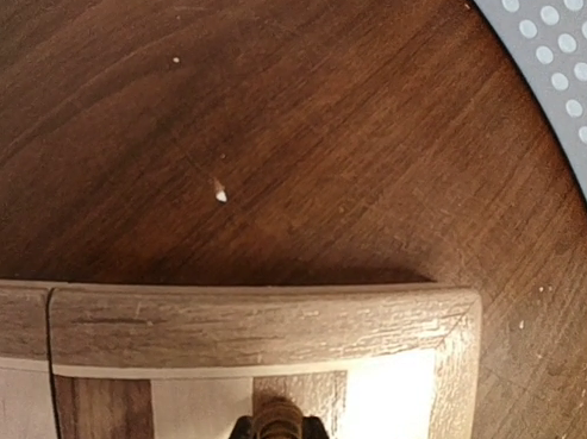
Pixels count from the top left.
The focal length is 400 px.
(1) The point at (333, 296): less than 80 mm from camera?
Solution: nope
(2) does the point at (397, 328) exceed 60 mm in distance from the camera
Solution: yep
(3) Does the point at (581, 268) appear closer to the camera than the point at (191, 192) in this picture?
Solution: nope
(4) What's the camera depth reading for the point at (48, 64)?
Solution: 122 mm
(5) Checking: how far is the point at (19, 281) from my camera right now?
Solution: 115 mm
